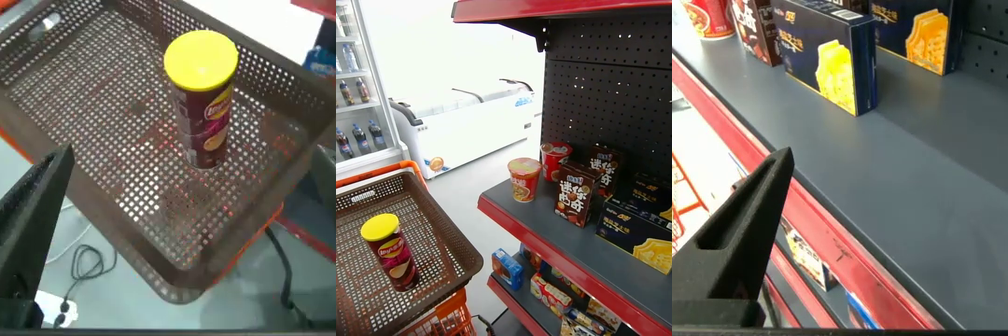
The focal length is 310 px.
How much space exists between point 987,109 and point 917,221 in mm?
187

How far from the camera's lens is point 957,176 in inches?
10.84

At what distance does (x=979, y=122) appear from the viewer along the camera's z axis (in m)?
0.327

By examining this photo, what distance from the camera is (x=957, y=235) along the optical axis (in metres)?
0.231

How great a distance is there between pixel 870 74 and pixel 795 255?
417 mm

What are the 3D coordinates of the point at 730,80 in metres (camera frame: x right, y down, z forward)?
(-0.153, -0.126, 0.463)

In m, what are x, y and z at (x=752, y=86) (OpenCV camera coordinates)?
(-0.117, -0.112, 0.442)

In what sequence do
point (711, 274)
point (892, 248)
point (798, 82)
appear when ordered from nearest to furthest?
point (711, 274) → point (892, 248) → point (798, 82)

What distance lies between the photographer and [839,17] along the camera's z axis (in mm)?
311

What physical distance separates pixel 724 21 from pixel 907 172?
0.490m

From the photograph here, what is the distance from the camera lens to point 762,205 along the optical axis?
0.097 m

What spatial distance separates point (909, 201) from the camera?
10.35 inches

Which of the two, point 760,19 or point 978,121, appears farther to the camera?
point 760,19

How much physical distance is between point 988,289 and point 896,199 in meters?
0.104

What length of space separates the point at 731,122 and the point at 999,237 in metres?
0.315

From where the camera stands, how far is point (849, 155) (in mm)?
317

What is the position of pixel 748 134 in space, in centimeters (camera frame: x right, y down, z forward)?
(-9.8, -3.8, 35.7)

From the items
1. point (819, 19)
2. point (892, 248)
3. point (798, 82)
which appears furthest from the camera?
point (798, 82)

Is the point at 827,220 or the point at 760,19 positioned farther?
the point at 760,19

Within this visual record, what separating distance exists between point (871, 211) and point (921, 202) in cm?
4.5

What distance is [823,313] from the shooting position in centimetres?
61.1

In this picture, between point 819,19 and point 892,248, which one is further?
point 819,19

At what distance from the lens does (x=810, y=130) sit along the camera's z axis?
1.161 feet
